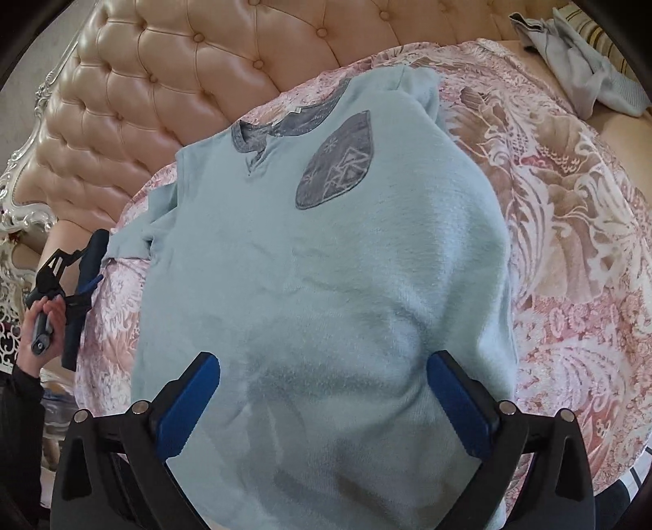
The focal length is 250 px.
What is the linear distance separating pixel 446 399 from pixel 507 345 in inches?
1.40

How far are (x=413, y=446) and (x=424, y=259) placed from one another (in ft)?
0.266

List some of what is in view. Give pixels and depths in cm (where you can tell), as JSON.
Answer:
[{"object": "light blue fleece sweater", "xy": [326, 245], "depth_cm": 13.4}, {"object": "pink lace bedspread", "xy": [571, 245]}]

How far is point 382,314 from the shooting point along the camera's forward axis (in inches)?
4.09

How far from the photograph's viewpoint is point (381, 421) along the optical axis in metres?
0.094

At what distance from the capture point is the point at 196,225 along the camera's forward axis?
225 mm

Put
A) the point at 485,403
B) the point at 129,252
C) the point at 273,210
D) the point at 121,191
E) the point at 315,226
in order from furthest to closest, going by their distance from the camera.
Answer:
the point at 121,191 > the point at 129,252 > the point at 273,210 > the point at 315,226 > the point at 485,403

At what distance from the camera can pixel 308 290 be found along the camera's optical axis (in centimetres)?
13.3

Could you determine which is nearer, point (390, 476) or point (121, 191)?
point (390, 476)

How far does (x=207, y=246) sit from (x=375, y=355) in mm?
169

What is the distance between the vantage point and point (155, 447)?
0.149ft

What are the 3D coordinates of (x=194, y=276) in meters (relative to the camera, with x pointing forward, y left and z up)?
(0.195, 0.108, 0.004)

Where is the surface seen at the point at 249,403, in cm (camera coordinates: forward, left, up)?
(13.0, 4.2, -7.2)

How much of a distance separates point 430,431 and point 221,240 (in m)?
0.194

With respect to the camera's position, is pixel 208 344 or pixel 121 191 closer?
pixel 208 344

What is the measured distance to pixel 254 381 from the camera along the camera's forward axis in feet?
0.436

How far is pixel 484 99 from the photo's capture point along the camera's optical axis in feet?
0.485

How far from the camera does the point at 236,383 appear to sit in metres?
0.138
